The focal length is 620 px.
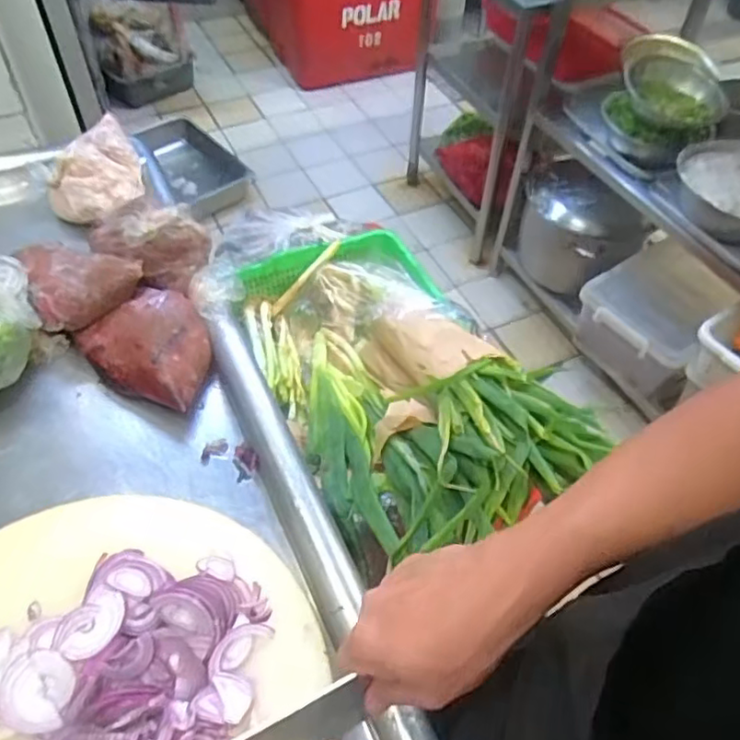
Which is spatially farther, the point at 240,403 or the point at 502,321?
the point at 502,321

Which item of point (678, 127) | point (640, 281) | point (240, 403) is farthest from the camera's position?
point (640, 281)

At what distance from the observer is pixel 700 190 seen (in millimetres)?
1223

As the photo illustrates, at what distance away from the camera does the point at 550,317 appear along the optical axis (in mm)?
1808

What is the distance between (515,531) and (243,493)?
37.0 cm

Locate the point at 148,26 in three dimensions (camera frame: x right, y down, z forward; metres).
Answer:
(-0.829, -1.288, 2.329)

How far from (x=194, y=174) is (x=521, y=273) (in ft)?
4.00

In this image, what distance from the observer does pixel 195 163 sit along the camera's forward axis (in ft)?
7.37

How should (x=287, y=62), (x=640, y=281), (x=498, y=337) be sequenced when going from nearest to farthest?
(x=640, y=281) < (x=498, y=337) < (x=287, y=62)

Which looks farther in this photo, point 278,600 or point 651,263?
point 651,263

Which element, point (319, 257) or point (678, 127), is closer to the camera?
point (319, 257)

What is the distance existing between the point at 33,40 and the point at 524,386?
3.130 feet

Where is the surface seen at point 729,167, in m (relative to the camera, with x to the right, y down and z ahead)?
(0.731, -0.413, 1.264)

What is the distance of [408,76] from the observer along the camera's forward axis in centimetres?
254.8

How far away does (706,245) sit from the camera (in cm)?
123.2

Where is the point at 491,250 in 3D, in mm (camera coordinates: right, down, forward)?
(379, -374, 1949)

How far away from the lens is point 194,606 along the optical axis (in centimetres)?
47.5

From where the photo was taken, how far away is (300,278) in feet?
3.54

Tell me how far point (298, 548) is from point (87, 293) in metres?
0.39

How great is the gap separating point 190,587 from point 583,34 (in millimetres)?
2069

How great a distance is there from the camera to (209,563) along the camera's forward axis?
0.52 meters

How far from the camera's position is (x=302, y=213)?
1.16 metres

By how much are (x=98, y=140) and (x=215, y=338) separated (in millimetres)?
418
